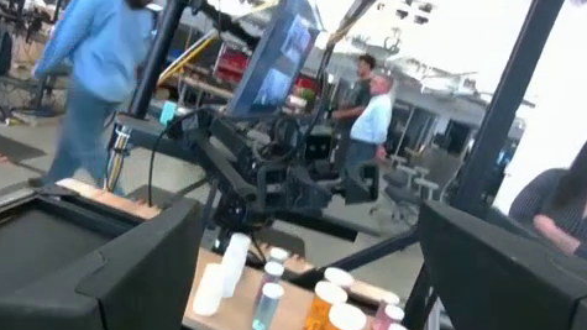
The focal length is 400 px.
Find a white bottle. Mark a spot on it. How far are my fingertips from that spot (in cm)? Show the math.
Where the fingertips would meet: pixel (312, 217), depth ≈ 11.0 cm
White bottle: pixel (235, 258), depth ≈ 58.3 cm
Ahead = object depth − fingertip depth = 58.3 − 11.0 = 47.3 cm
Right of the fingertips ≈ -6.8 cm
Down from the fingertips ≈ 14.4 cm
Distance = √(ahead² + right² + down²) = √(47.3² + (-6.8)² + 14.4²) = 49.9 cm
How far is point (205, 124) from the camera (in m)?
0.83
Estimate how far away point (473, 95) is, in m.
3.99
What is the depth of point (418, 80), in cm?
408.3
